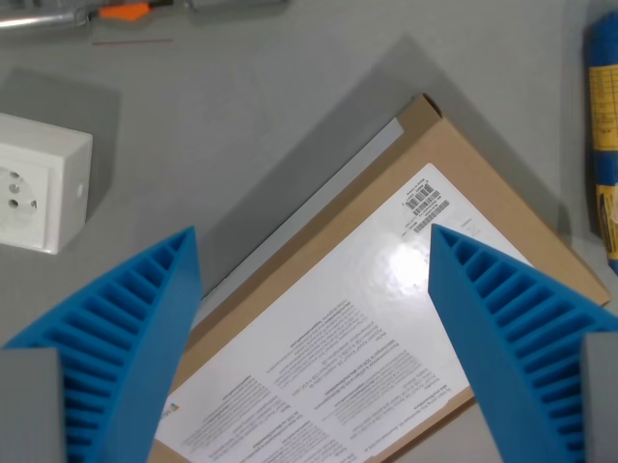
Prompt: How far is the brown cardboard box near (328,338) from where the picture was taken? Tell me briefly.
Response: The distance between the lens and the brown cardboard box near (328,338) is 13.6 inches.

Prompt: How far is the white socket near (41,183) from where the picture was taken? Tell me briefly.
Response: The distance between the lens and the white socket near (41,183) is 12.3 inches.

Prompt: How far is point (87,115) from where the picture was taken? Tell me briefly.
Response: The distance between the lens and point (87,115) is 13.7 inches.

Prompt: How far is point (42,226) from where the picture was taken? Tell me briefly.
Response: The distance between the lens and point (42,226) is 12.8 inches.

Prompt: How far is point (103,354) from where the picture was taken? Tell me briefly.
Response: The distance between the lens and point (103,354) is 4.2 inches.

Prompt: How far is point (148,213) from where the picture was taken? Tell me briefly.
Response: The distance between the lens and point (148,213) is 14.8 inches.

